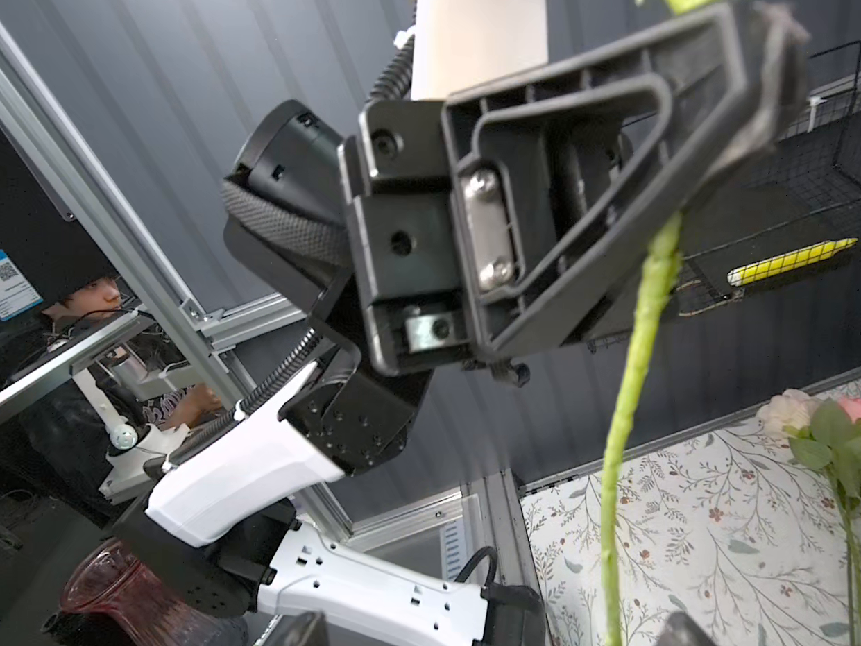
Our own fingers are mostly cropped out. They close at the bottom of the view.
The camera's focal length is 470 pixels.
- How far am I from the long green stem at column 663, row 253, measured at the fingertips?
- 0.084 m
